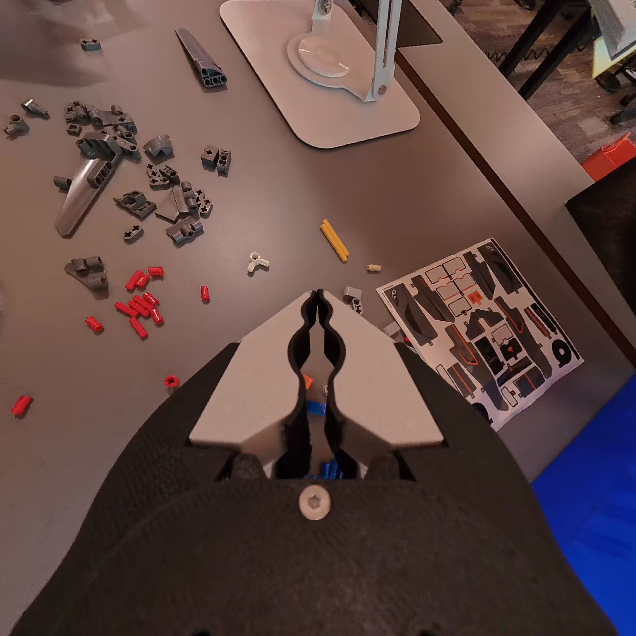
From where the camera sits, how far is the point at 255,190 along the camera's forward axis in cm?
24.1

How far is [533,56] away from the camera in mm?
2133

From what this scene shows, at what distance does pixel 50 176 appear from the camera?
20.2 cm

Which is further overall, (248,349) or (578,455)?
(578,455)

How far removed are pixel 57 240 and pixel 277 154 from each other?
0.191 meters

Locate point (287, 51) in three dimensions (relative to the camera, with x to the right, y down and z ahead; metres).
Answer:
(-0.034, -0.295, 0.295)

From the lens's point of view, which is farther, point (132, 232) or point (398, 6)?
point (398, 6)

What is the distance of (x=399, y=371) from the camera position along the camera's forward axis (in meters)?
0.083

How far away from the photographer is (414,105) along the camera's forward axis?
0.331 meters

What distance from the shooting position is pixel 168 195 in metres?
0.216

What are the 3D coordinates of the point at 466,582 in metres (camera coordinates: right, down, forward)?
(0.023, 0.040, 0.041)

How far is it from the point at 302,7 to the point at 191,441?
499mm

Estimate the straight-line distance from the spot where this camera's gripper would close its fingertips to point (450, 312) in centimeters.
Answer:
15.2

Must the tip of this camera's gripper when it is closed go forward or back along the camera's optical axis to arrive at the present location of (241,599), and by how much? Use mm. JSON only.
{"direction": "back", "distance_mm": 114}

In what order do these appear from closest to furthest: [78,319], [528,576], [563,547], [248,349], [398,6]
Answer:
1. [528,576]
2. [248,349]
3. [563,547]
4. [78,319]
5. [398,6]

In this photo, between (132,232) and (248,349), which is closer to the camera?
(248,349)

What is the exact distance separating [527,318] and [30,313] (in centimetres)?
40.3

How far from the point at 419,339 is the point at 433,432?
0.171 meters

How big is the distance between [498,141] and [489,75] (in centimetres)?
13.7

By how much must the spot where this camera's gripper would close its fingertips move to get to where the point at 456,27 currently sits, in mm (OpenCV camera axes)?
(216, -438, 263)

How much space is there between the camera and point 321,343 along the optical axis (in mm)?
209

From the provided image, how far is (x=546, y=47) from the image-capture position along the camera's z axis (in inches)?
89.97

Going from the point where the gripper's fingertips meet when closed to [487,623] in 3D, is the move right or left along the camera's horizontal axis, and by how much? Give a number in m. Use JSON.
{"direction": "right", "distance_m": 0.023}

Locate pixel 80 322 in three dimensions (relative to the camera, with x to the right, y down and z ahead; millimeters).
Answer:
(-157, 3, 177)

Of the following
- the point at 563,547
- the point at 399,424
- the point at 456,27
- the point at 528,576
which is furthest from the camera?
the point at 456,27

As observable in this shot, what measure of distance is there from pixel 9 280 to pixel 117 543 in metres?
0.220

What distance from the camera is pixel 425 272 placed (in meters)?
0.254
